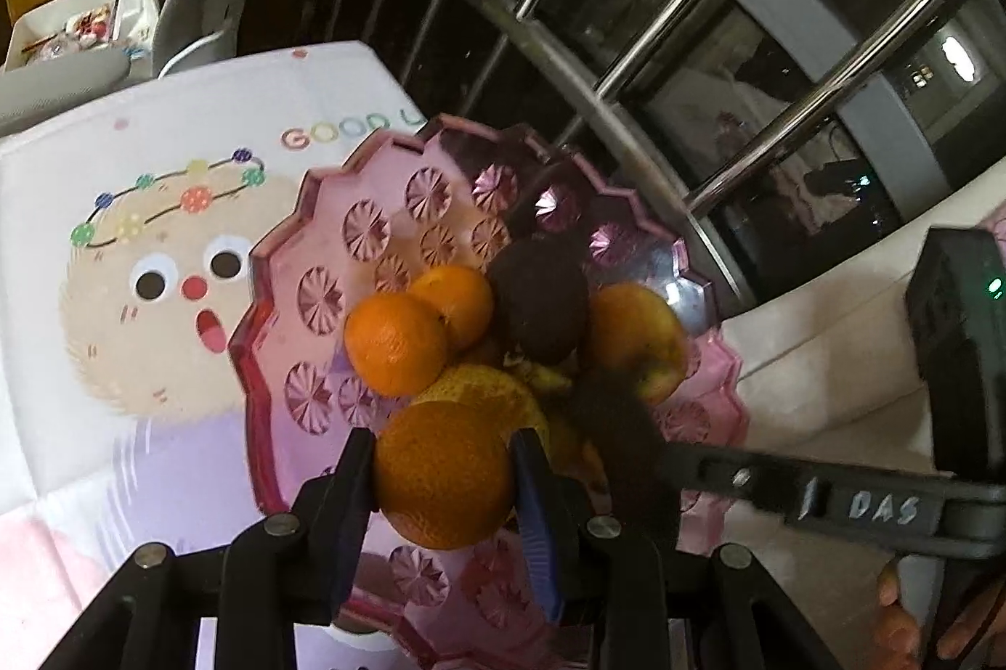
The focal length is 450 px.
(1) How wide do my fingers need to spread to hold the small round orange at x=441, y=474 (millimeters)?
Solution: 32 millimeters
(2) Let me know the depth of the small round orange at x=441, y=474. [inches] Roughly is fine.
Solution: 4 inches
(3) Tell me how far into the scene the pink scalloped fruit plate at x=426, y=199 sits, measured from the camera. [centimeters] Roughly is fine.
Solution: 23 centimeters
